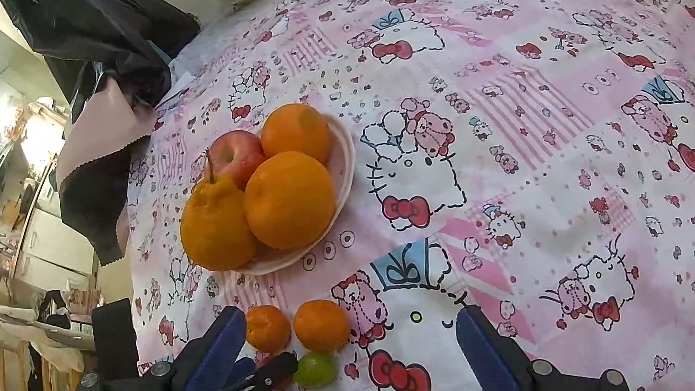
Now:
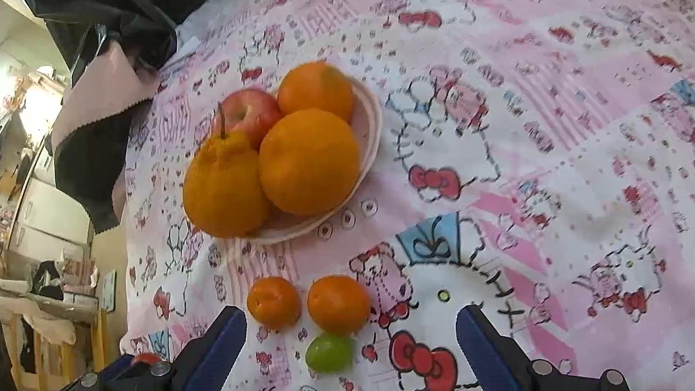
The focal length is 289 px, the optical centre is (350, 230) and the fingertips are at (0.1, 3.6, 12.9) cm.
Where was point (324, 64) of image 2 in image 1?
[303, 105]
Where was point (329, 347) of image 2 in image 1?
[314, 365]
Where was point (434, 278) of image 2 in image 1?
[407, 301]
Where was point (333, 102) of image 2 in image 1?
[310, 142]
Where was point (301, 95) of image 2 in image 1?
[282, 137]
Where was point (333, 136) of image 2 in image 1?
[309, 176]
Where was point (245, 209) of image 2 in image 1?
[235, 245]
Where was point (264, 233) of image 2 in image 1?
[255, 266]
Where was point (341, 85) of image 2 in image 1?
[317, 126]
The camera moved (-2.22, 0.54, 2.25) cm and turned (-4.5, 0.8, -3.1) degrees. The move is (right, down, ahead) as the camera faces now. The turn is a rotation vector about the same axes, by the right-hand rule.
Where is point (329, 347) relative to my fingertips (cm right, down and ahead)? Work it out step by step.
Same point in image 1: (314, 365)
Lens distortion: too large to triangulate
Depth ≈ 19.4 cm
Right of the camera ≈ -1.5 cm
Down from the camera ≈ 8.4 cm
From the fingertips = (right, down, depth) - fingertips = (-1.5, 8.4, 19.4) - (0.1, 3.6, 12.9) = (-1.6, 4.8, 6.5) cm
Between the fingers? no
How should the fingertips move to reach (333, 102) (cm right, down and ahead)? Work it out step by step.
Same point in image 1: (310, 142)
Lens distortion: small
Without the rotation = (310, 142) rotated by (4.5, -0.8, 3.1) degrees = (310, 114)
Parallax in x = 310 - 333 = -23 px
Pixels from centre = 310 - 350 = -40 px
Depth = (focal length · move right - pixels from centre · move ahead) / parallax = (289 · (-2.22) - (-40) · 2.25) / (-23) = (-641.58 - (-90)) / (-23) = -551.58 / (-23) = 24.0 cm
Right of the camera ≈ -1.5 cm
Down from the camera ≈ -11.5 cm
From the fingertips = (right, down, depth) - fingertips = (-1.5, -11.5, 24.0) - (0.1, 3.6, 12.9) = (-1.6, -15.1, 11.1) cm
Between the fingers? no
